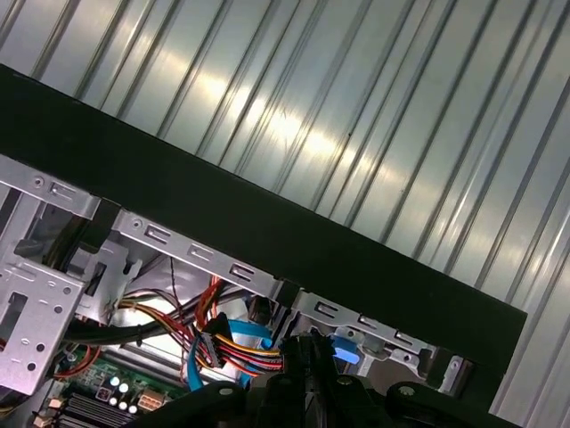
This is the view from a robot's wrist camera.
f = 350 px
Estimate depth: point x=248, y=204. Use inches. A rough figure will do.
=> ~7 in
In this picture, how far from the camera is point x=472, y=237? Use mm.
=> ~372 mm
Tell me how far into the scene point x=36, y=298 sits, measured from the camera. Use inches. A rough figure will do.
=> ~7 in
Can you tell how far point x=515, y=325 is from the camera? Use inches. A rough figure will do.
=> ~7 in
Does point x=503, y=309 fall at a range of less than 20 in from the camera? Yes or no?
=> yes
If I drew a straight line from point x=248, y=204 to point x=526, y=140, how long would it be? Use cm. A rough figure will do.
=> ~36 cm
